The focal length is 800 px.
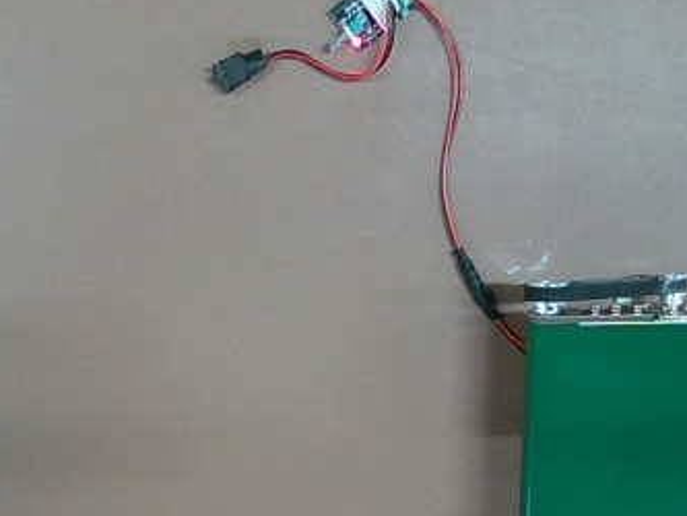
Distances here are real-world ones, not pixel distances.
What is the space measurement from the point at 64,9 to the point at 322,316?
0.936ft

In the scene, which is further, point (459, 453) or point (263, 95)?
point (459, 453)

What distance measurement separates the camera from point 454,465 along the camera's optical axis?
0.622 m

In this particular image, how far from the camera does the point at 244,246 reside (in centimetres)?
58.6

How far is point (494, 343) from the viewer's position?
616 millimetres

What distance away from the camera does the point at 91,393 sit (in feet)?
1.911

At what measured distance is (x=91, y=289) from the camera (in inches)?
22.66

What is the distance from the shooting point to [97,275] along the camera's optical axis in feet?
1.887

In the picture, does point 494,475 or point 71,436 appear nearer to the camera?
point 71,436

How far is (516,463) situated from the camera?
627mm

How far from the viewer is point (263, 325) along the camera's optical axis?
59.4cm

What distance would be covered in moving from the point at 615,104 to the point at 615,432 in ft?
0.766

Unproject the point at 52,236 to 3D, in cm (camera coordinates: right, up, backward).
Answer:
(-21.3, 1.6, -56.9)

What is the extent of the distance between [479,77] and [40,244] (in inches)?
13.33

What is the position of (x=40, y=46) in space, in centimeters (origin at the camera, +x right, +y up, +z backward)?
(-21.4, 14.9, -55.6)

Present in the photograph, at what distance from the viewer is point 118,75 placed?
0.565 m

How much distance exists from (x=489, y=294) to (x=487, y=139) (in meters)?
0.112

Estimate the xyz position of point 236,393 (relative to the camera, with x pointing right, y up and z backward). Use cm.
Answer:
(-8.2, -10.3, -59.6)

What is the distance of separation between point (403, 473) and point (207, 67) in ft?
1.106

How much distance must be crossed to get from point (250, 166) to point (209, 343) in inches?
5.28
